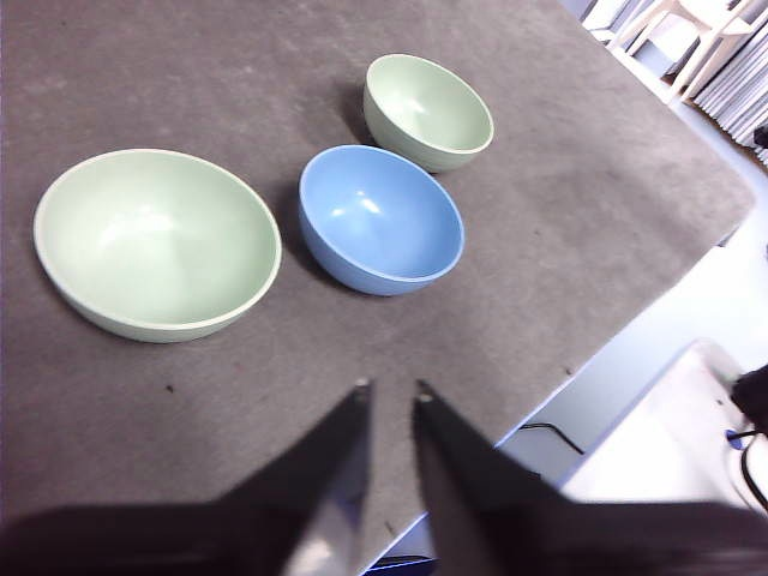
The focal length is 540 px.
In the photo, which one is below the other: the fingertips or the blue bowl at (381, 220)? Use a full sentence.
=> The fingertips appear below the blue bowl at (381, 220) in the photo.
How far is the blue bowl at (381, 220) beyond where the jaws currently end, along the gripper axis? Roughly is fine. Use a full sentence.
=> The fingertips would draw level with the blue bowl at (381, 220) after a forward move of 35 centimetres.
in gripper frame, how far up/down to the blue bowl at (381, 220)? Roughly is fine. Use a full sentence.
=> In the gripper's frame, the vertical correction needed to align with the blue bowl at (381, 220) is 4 centimetres down.
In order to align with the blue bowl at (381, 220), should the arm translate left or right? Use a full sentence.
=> In this image, the blue bowl at (381, 220) sits on the gripper's left.
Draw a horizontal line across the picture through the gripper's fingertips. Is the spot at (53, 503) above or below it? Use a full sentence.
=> In the picture, the spot at (53, 503) is below the gripper's fingertips.
